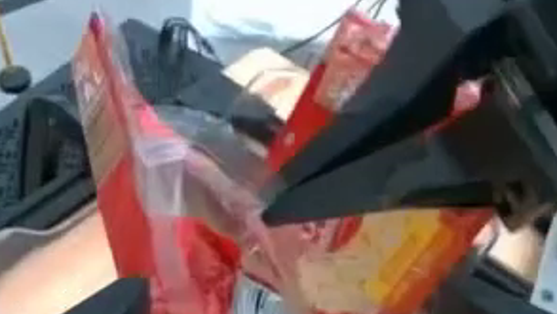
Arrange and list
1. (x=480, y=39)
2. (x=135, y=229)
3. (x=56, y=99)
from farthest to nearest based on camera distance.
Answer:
(x=56, y=99)
(x=480, y=39)
(x=135, y=229)

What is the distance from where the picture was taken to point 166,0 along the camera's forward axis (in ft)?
7.351

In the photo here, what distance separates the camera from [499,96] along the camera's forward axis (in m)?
0.155

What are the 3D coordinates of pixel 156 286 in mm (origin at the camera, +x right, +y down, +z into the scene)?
(-27, 28, 131)

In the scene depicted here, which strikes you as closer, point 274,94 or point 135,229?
point 135,229

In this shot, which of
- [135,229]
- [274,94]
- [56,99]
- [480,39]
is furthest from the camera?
[274,94]

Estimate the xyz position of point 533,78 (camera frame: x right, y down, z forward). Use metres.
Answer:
(0.064, -0.019, 0.160)

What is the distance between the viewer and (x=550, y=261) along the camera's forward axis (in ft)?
1.555

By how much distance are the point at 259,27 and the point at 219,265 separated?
1081mm

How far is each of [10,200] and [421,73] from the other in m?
0.649

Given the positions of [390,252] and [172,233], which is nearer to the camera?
[172,233]

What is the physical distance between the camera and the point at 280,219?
7.01 inches

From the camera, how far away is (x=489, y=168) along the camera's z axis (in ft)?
0.527

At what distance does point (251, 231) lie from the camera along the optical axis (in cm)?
17.3

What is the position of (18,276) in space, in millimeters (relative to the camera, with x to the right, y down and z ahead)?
(-147, 67, 333)

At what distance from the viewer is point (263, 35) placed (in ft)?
3.912

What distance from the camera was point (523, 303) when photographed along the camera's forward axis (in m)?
0.092

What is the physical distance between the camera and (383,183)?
0.170 meters

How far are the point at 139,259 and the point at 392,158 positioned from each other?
0.244 ft

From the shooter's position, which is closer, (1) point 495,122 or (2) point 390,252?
(1) point 495,122

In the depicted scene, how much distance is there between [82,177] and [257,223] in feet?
0.790

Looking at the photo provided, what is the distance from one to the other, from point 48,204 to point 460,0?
282 millimetres

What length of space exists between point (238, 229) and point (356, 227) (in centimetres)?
14.7
